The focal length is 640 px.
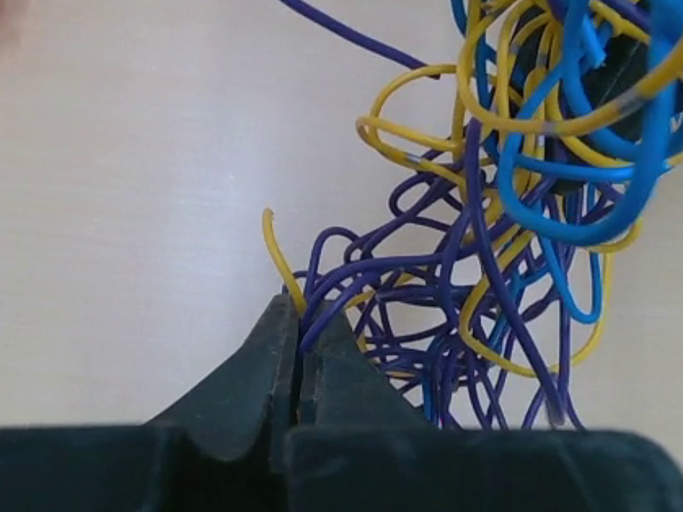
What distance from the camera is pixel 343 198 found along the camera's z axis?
302mm

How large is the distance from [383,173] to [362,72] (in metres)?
0.056

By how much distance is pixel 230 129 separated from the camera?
0.306 metres

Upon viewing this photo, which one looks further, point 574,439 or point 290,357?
point 290,357

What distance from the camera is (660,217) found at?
31.8 cm

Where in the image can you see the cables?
(525, 189)

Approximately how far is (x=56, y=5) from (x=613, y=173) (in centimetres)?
30.0

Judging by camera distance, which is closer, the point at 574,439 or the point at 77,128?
the point at 574,439

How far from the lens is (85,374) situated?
267mm

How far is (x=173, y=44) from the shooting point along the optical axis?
31.6 cm

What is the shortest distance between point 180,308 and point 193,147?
0.255ft

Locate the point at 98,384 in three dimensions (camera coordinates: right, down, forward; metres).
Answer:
(-0.102, 0.054, 0.267)

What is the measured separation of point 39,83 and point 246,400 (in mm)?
273

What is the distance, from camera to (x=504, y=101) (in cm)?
12.0

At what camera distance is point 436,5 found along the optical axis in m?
0.340

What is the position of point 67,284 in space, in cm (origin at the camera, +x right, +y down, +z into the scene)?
(-12.0, 1.2, 27.7)

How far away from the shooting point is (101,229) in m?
0.285
